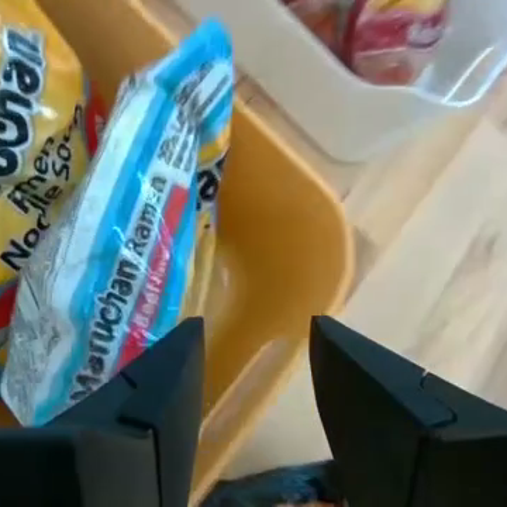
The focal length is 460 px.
sideways alignment to the packet at pixel (x=111, y=269) (centimetres; use signs: + is left) ... 3.8
the white bin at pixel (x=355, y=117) offset from gripper (L/R) (centimetres; use signs: + is left) ... -6.2
the packet at pixel (x=111, y=269) vertical displacement from end effector boresight, wrist camera (centimetres; count down as positive) ... -1.0
depth reading for the packet at pixel (x=111, y=269) (centimetres) ... 12.4
